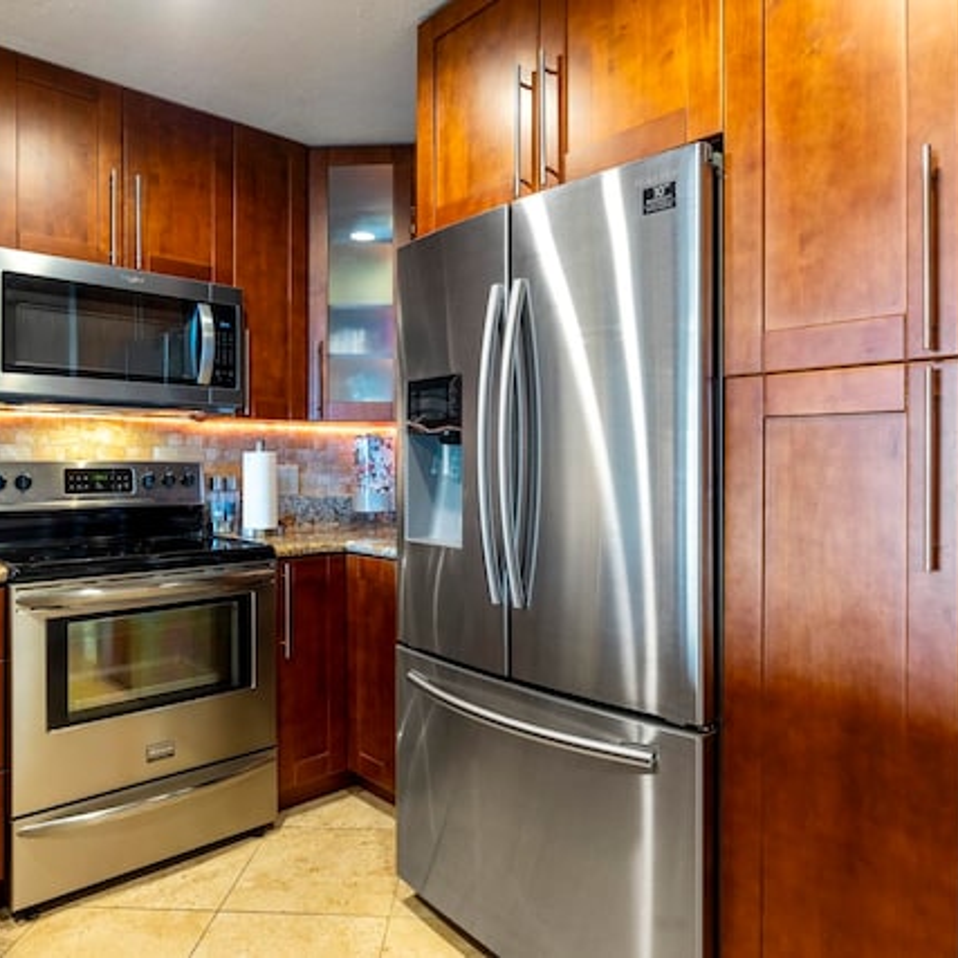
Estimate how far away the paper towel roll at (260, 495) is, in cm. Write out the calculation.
Opposite edges: (258, 443), (258, 534)
Real size ≈ 31.8 cm
Size in pixels = 534 − 443 = 91 px
Focal length ≈ 800 px
Distance = focal length × real size / size in pixels = 800 × 31.8 / 91 = 279.6 cm
